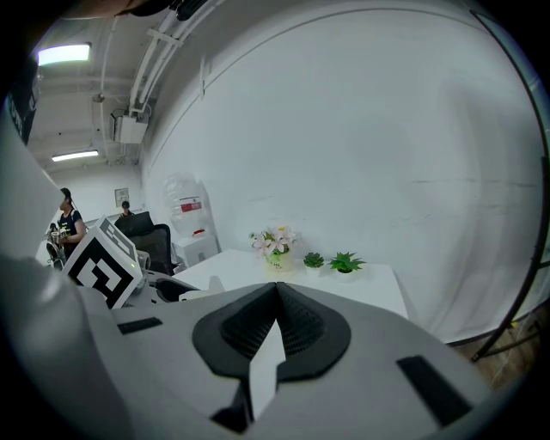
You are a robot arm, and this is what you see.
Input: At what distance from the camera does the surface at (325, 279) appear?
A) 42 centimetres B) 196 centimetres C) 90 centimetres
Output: A) 42 centimetres
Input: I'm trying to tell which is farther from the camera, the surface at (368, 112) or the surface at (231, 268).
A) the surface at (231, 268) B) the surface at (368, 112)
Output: A) the surface at (231, 268)
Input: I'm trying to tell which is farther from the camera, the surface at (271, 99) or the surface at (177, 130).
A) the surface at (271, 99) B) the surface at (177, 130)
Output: B) the surface at (177, 130)
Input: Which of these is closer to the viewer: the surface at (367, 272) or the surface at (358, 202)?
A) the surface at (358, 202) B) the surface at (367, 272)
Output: B) the surface at (367, 272)
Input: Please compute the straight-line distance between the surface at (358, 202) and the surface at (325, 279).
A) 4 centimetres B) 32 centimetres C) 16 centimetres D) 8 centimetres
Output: B) 32 centimetres
